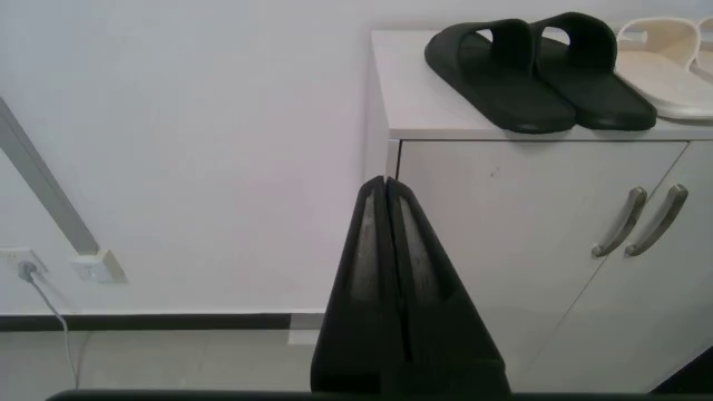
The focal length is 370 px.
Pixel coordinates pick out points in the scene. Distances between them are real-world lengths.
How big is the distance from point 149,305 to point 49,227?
0.842 ft

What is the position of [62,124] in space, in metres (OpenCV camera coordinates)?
(-0.417, -0.114, 0.521)

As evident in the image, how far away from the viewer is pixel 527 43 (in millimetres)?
309

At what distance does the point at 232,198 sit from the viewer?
0.616 metres

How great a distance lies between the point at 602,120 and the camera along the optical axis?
0.847 ft

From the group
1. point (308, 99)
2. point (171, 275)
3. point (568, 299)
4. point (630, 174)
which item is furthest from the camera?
point (171, 275)

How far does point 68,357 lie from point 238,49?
79.2cm

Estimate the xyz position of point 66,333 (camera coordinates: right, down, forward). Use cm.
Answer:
(-64.8, 29.2, 81.8)

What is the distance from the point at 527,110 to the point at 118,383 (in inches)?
35.05

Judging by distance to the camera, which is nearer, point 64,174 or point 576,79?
point 576,79

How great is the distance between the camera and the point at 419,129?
10.05 inches

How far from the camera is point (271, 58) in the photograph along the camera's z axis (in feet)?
1.571

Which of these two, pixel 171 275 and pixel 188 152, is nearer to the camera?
pixel 188 152

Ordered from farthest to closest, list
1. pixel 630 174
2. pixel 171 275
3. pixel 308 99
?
pixel 171 275 → pixel 308 99 → pixel 630 174

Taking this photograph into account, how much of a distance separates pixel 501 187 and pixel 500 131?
0.053 meters

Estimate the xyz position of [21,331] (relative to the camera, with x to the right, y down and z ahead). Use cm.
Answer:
(-76.0, 29.2, 83.3)

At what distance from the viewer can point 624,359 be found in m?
0.521

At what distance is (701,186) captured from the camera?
0.315 meters

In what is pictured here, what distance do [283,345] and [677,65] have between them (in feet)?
2.678

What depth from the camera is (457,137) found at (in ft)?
0.857

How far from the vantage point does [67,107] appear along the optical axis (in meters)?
0.506

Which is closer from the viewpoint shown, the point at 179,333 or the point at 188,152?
the point at 188,152

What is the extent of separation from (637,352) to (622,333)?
0.076m
